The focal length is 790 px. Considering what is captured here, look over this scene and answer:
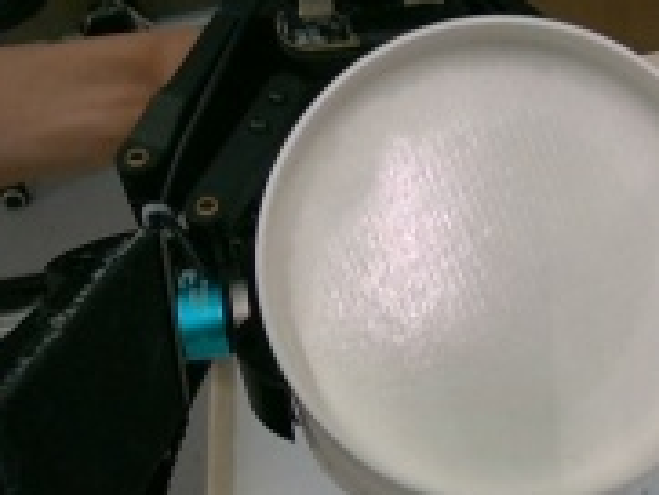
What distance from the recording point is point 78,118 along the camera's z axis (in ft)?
1.13

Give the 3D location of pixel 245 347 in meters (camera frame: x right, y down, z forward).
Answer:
(-0.016, 0.020, 0.155)

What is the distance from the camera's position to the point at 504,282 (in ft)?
0.35

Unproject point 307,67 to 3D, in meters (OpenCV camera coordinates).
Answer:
(-0.005, -0.044, 0.203)

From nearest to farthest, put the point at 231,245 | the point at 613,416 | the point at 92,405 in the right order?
the point at 92,405 → the point at 613,416 → the point at 231,245

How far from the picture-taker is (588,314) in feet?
0.36

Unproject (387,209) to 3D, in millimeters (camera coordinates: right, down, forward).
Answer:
(8, -5, 102)

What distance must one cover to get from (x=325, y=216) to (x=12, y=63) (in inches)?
11.56

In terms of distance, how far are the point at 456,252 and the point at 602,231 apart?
2.1cm

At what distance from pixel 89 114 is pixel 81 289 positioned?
0.901 ft

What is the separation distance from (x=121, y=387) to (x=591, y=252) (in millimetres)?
62

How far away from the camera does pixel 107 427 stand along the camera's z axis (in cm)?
8.6

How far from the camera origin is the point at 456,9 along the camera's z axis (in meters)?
0.21

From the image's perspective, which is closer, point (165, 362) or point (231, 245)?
point (165, 362)

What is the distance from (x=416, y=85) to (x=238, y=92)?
4.27 inches

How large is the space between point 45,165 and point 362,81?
28.1cm

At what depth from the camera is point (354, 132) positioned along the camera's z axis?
0.10m

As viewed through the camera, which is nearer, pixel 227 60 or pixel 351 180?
pixel 351 180

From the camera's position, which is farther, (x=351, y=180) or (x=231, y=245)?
(x=231, y=245)

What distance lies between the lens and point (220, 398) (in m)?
0.42

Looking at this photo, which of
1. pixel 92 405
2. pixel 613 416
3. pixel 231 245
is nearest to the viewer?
pixel 92 405

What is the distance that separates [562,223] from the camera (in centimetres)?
10.2

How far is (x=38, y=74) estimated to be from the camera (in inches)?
13.85
